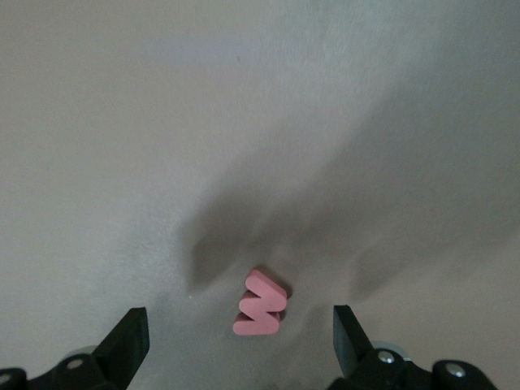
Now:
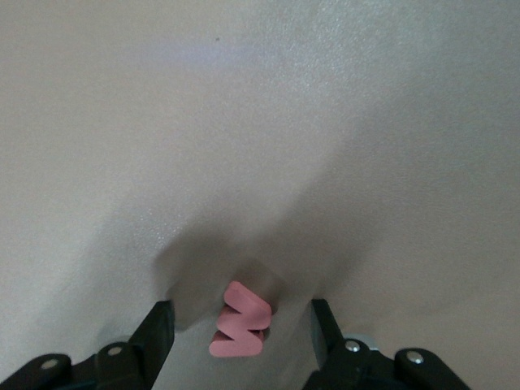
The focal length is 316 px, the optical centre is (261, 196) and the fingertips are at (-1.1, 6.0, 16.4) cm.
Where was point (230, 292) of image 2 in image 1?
[250, 278]
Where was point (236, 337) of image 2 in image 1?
[256, 318]
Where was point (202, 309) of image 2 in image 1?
[226, 291]
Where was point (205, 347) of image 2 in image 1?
[230, 326]
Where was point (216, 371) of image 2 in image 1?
[239, 347]
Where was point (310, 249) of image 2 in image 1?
[321, 241]
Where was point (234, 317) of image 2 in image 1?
[254, 300]
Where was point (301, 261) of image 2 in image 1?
[313, 251]
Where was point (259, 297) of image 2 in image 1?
[276, 284]
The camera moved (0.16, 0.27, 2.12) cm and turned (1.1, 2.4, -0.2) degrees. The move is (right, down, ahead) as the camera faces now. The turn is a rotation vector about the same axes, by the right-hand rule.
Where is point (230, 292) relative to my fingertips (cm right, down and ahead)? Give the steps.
Same point in image 1: (250, 278)
Lens distortion: small
With the camera's turn undone = (250, 278) rotated by (-1.1, -2.4, 0.2) degrees = (236, 285)
Shift in y = 285 - 292 = -7 px, too small to triangulate
Depth ≈ 14.4 cm
Right of the camera = (x - centre x) · depth / focal length = (230 - 261) · 14.4 / 316 = -1.4 cm
Down from the camera = (y - centre y) · depth / focal length = (292 - 196) · 14.4 / 316 = 4.4 cm
Offset = (right, down, depth) - fingertips = (-1.4, 4.4, 14.4) - (-1.1, 6.0, 16.4) = (-0.3, -1.6, -2.0) cm
Between the fingers? no
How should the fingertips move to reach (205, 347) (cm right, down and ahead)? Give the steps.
Same point in image 1: (230, 326)
Lens distortion: small
With the camera's turn undone = (230, 326) rotated by (-1.1, -2.4, 0.2) degrees = (216, 334)
Shift in y = 334 - 347 = -13 px
Pixels from centre = 334 - 196 = 138 px
Depth = (focal length · move down - pixels from centre · move ahead) / shift = (316 · 0.27 - 138 · 2.12) / (-13) = (85.32 - 292.56) / (-13) = -207.24 / (-13) = 15.9 cm
Right of the camera = (x - centre x) · depth / focal length = (205 - 261) · 15.9 / 316 = -2.8 cm
Down from the camera = (y - centre y) · depth / focal length = (347 - 196) · 15.9 / 316 = 7.6 cm
Offset = (right, down, depth) - fingertips = (-2.8, 7.6, 15.9) - (-1.1, 6.0, 16.4) = (-1.7, 1.6, -0.5) cm
Between the fingers? maybe
